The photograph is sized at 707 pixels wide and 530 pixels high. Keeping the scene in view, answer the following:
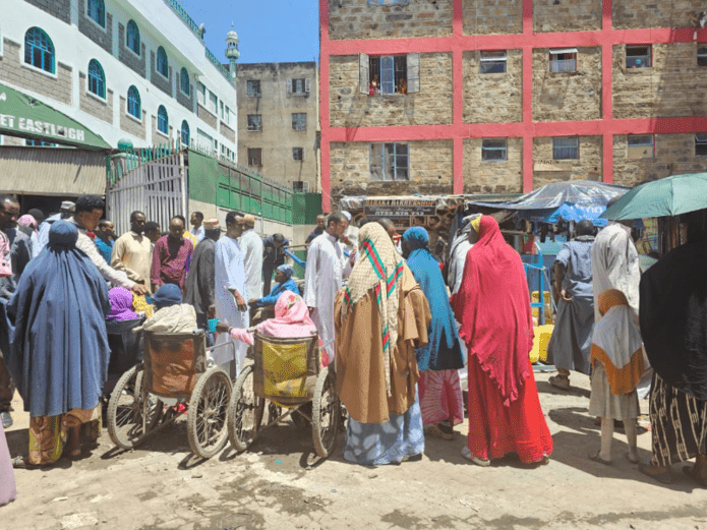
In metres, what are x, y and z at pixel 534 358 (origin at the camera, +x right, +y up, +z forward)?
(2.33, -1.20, 7.11)

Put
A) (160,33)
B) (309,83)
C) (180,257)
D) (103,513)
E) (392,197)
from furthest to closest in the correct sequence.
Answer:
(309,83) > (160,33) > (392,197) > (180,257) > (103,513)

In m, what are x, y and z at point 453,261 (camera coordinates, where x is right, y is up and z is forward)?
(0.99, 0.03, 5.49)

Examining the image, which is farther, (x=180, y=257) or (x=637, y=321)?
(x=180, y=257)

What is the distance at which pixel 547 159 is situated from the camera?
1758 cm

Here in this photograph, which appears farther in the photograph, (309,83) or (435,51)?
(309,83)

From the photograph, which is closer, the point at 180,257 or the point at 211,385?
the point at 211,385

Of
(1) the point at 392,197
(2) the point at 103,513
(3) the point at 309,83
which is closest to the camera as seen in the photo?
(2) the point at 103,513

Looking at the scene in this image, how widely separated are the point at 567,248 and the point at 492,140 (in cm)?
1231

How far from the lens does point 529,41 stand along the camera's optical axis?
1739 cm

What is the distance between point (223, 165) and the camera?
1316cm

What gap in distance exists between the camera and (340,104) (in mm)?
17913

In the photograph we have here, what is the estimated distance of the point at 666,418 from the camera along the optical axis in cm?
368

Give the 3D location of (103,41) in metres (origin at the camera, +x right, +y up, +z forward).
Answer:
(-8.60, 7.70, 19.22)

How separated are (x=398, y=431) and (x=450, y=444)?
2.28 ft

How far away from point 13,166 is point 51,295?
959cm

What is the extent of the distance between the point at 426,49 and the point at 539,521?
16.8 meters

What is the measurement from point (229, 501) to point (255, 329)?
1.31 meters

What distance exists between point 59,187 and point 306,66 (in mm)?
28154

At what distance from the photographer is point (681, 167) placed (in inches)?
679

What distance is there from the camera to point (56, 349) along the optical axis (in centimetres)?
382

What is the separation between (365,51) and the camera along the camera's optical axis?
17.8 metres

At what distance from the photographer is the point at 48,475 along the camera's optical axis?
382cm
